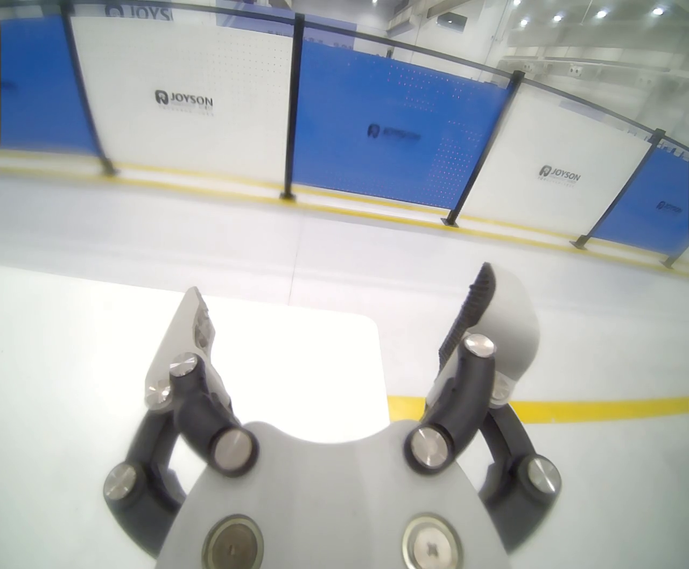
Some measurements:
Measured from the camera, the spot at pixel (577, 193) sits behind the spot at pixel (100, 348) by 1.75 m.
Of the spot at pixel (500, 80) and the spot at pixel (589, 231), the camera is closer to the spot at pixel (500, 80).
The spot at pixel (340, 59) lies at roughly 1.54 m from the camera.
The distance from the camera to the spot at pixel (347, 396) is 0.37 m.
